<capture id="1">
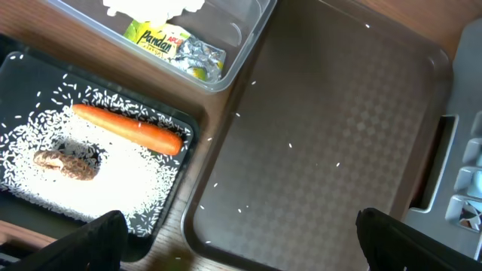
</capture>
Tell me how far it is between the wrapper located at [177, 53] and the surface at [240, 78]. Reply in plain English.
Roughly 0.088 m in a straight line.

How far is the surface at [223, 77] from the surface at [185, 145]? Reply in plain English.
approx 0.104 m

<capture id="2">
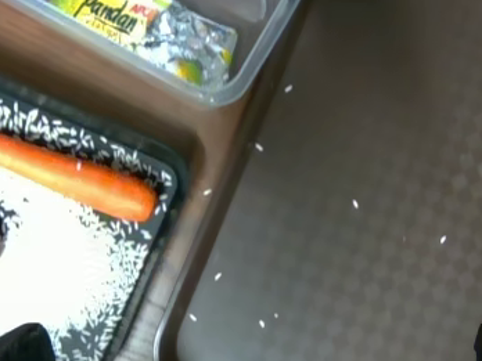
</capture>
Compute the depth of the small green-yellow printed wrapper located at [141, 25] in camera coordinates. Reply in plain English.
That's 0.317 m.

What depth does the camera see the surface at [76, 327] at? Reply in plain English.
The surface at [76, 327] sits about 0.324 m away.

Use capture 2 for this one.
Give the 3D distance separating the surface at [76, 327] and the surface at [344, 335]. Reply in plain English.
I'd say 0.197 m.

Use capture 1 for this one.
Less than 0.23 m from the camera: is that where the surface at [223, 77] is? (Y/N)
N

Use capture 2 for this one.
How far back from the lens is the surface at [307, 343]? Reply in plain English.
Looks like 0.337 m.

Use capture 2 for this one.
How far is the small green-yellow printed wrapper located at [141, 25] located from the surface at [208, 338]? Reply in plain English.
0.229 m

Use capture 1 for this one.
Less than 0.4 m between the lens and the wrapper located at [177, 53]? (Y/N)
Y

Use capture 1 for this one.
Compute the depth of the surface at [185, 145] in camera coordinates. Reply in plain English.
Roughly 0.324 m.

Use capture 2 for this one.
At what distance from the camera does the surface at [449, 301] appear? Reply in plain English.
The depth is 0.345 m.

